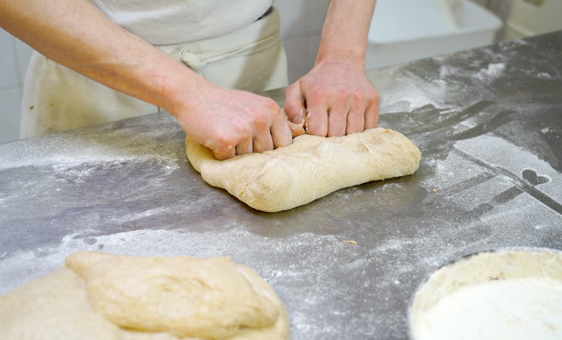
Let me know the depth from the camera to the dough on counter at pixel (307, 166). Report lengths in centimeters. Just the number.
104.8
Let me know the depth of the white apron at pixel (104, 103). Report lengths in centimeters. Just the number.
127.6
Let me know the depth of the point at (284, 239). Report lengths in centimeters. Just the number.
98.9
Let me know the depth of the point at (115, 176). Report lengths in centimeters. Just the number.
108.2
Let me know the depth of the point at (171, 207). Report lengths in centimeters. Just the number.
103.0
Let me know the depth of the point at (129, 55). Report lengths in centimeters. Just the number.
107.8
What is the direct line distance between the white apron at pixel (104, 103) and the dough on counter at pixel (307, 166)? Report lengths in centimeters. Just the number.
39.0
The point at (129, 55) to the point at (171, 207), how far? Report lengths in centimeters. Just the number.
20.7
